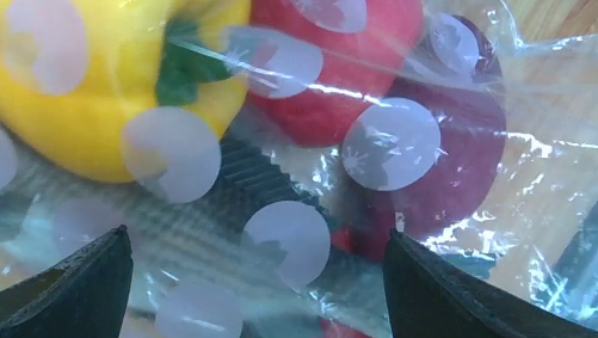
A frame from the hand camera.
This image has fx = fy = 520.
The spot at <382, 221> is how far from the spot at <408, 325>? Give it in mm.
Somewhere around 40 millimetres.

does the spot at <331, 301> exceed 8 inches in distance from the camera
nope

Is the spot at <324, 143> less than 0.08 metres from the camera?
nope

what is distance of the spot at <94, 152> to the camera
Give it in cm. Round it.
The camera is 13 centimetres from the spot at <94, 152>.

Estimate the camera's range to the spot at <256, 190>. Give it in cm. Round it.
The camera is 15 centimetres from the spot at <256, 190>.

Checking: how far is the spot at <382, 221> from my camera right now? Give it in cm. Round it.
16 centimetres from the camera.

